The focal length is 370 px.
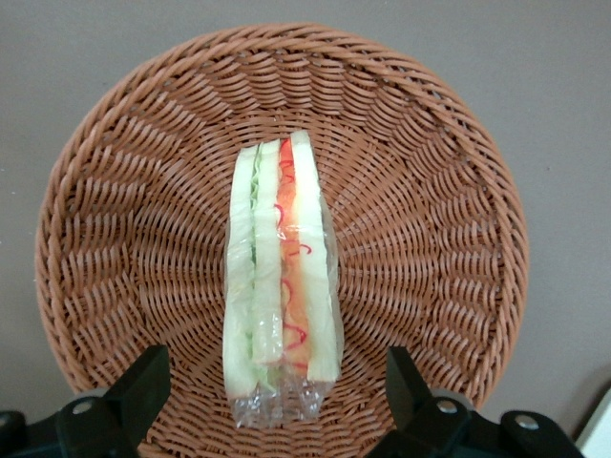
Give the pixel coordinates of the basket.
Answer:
(431, 191)

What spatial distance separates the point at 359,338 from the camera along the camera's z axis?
0.877 ft

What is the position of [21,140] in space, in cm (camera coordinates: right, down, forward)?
(-20.4, -6.6, 26.2)

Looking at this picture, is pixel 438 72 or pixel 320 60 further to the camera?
pixel 438 72

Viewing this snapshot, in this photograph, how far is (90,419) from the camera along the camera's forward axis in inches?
3.95

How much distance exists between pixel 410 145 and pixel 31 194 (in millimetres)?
270

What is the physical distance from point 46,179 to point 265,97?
6.73 inches

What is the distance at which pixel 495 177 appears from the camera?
0.687 ft

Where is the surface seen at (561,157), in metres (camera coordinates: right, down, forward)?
(0.186, -0.056, 0.269)

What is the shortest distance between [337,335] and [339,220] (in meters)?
0.112

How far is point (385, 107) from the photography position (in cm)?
22.5

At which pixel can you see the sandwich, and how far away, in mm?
(281, 277), 157 mm

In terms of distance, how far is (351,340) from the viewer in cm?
26.7

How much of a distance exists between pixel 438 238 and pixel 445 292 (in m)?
0.038

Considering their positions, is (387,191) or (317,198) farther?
(387,191)

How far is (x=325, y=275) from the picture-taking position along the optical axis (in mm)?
158

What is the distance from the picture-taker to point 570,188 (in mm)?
272

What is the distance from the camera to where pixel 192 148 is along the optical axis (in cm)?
25.2

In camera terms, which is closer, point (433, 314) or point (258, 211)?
point (258, 211)
